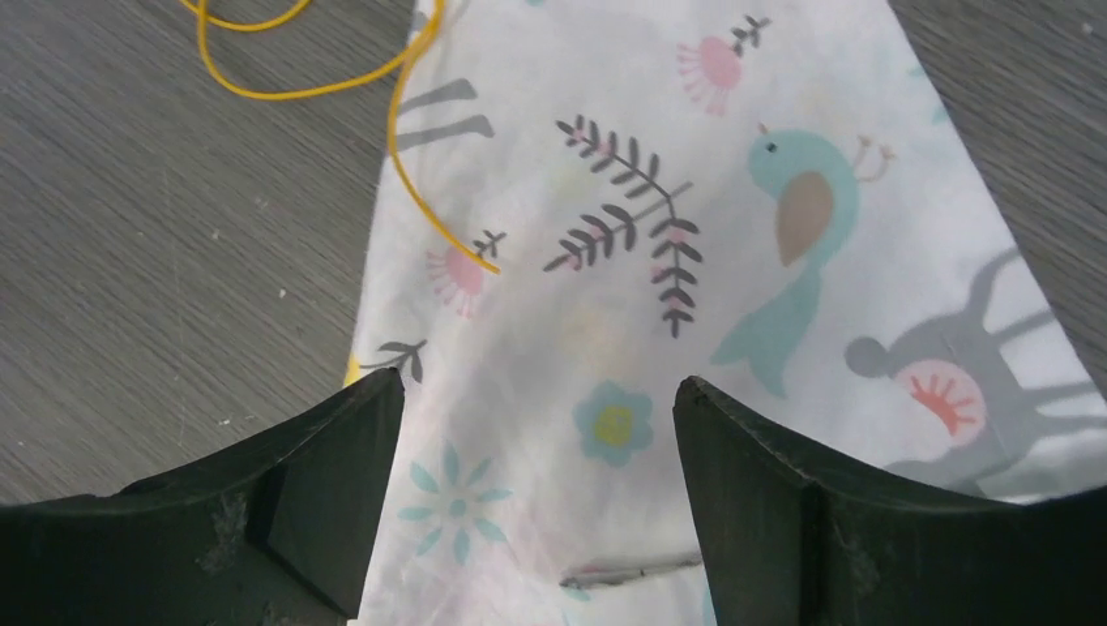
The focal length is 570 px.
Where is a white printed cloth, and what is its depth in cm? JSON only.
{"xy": [693, 157], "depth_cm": 17.3}
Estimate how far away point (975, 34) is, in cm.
15.8
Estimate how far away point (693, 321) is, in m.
0.18
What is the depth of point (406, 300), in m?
0.19
